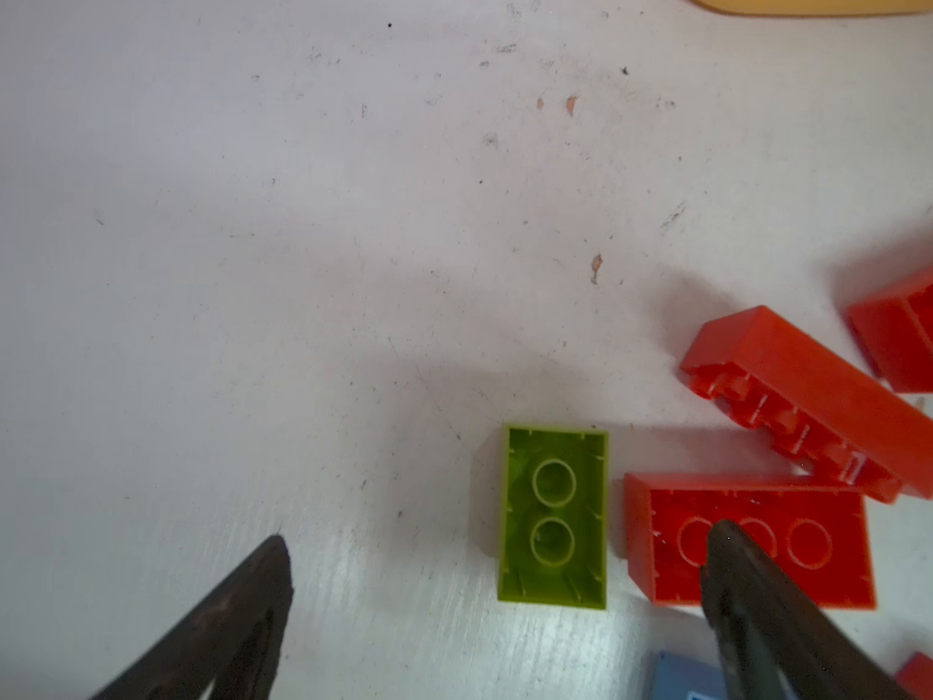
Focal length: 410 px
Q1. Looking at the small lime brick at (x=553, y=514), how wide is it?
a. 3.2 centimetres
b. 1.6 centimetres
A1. a.

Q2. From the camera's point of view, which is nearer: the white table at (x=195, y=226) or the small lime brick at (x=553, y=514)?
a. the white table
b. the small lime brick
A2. b.

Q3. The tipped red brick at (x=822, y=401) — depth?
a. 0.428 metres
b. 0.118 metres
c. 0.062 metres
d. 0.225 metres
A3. b.

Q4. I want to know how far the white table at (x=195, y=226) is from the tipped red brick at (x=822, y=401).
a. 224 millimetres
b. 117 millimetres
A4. a.

